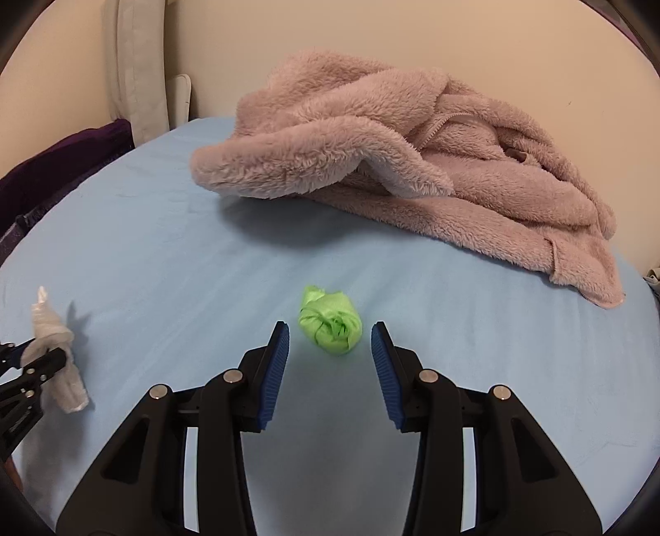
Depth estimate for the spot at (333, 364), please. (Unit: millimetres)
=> 158 millimetres.
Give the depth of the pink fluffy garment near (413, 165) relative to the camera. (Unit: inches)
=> 6.1 inches.
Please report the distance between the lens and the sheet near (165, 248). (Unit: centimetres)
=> 22.2 centimetres.
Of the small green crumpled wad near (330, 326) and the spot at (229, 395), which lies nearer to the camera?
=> The spot at (229, 395).
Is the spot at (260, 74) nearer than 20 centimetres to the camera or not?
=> No.
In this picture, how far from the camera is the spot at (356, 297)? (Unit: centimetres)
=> 19.4 centimetres.
